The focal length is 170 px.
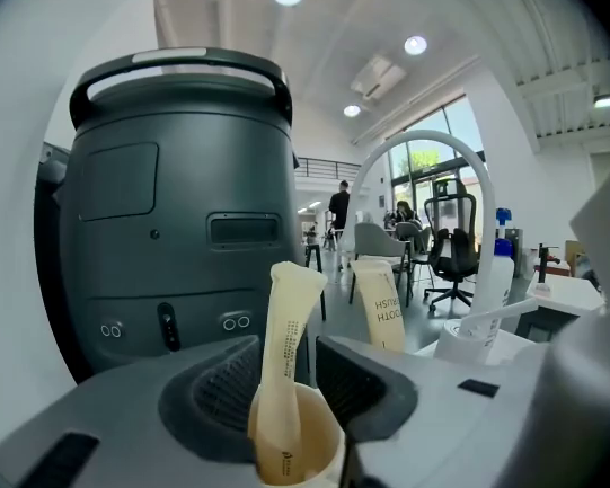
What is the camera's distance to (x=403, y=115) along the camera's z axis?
4.524 meters

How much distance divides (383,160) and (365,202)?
5.785ft

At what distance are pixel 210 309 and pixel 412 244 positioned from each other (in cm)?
260.6

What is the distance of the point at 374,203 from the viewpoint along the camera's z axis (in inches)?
250.74

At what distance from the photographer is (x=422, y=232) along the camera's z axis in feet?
6.911

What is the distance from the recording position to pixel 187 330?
222 mm

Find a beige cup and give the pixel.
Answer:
[306,464]

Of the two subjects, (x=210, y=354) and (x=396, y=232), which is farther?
(x=396, y=232)

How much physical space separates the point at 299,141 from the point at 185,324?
626.3cm

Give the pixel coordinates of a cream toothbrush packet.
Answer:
[289,345]

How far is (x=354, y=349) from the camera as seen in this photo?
0.245 feet

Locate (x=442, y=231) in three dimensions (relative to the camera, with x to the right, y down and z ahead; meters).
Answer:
(1.230, -0.122, 1.328)

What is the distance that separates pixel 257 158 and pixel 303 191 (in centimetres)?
583.7

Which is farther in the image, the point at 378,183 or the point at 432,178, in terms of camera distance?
the point at 378,183

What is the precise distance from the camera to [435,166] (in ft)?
14.001

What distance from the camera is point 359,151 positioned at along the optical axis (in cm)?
625.7

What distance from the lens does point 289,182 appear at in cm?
34.3

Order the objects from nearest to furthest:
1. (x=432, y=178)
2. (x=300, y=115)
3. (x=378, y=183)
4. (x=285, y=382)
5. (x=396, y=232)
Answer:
(x=285, y=382)
(x=396, y=232)
(x=432, y=178)
(x=300, y=115)
(x=378, y=183)

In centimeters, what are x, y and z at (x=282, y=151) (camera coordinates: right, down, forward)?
(-4.3, -19.1, 32.7)
